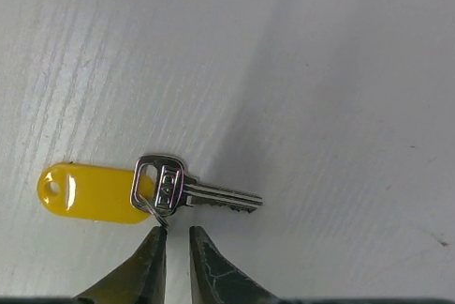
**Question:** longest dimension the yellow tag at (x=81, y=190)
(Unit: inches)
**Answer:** 1.5 inches end to end.

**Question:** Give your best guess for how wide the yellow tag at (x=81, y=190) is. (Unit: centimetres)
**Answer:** Roughly 2.2 centimetres.

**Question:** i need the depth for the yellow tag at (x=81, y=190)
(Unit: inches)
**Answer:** The camera is 5.9 inches from the yellow tag at (x=81, y=190).

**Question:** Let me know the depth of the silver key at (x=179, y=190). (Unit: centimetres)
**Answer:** 14.7 centimetres from the camera.

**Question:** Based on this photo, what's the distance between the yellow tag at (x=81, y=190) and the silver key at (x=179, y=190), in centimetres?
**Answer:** I'd say 4.0 centimetres.

